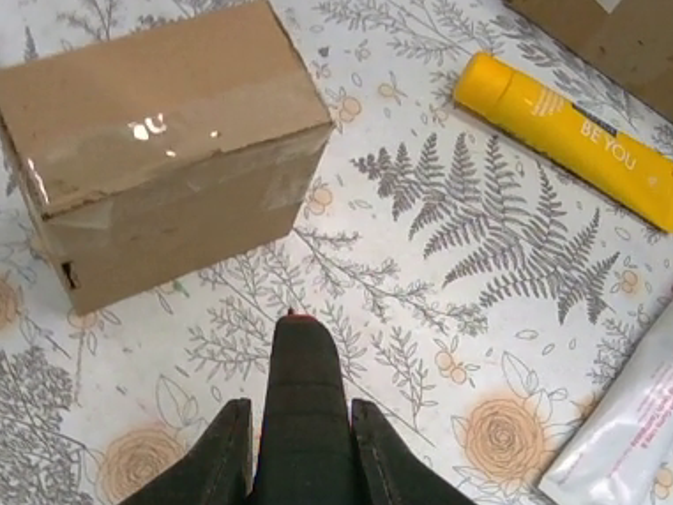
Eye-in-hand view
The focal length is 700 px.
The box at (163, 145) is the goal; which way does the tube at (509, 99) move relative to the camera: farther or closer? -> closer
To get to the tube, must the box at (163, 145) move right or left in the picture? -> right
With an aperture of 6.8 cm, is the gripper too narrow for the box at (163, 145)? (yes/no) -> yes
